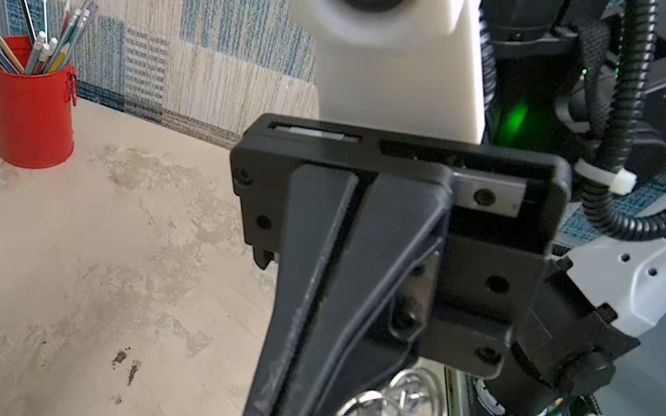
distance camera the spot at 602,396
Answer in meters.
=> 0.566 m.
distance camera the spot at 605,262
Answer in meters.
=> 0.409 m.
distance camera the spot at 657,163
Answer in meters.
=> 0.249 m.
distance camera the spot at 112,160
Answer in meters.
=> 0.574 m.
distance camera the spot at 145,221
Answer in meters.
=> 0.518 m.
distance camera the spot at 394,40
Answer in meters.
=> 0.120 m.
